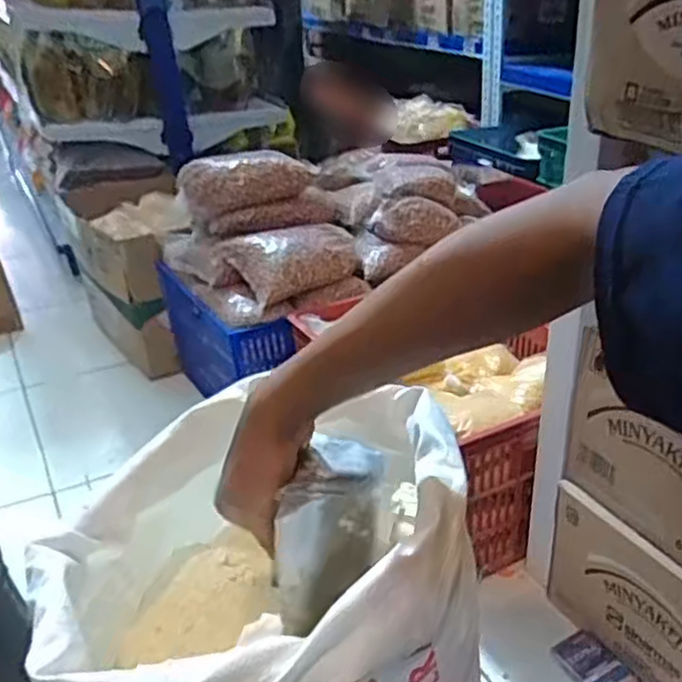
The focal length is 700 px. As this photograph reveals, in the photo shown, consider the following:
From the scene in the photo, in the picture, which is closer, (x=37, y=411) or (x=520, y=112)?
(x=37, y=411)

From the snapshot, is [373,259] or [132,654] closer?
[132,654]

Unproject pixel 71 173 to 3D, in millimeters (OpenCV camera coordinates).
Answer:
(-615, -378, 1955)

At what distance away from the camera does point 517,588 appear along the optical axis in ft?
3.10

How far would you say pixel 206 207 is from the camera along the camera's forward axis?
4.336 feet

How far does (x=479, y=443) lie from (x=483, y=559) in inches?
8.91

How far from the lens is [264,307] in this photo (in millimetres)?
1214

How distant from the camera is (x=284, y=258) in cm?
122.4

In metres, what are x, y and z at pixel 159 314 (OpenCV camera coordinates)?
(-0.342, -0.039, 1.532)

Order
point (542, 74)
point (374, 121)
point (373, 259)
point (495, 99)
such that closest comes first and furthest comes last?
point (373, 259) → point (542, 74) → point (495, 99) → point (374, 121)

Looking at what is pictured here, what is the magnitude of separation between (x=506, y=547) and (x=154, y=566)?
0.54 metres

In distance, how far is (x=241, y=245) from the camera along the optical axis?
128.6 centimetres

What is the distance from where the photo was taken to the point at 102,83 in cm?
196.6

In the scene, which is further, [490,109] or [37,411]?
[490,109]

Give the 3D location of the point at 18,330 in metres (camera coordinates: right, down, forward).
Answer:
(-0.710, -0.001, 1.823)

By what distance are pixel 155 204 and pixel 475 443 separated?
1.04m

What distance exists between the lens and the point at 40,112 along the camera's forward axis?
192.8 cm

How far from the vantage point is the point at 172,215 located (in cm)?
160.5

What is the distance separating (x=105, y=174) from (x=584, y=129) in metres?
1.57

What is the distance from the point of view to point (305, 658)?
381 mm

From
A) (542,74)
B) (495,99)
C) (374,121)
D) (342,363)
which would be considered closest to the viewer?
(342,363)

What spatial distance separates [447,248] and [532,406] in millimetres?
557

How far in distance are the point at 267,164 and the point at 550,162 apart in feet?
2.93
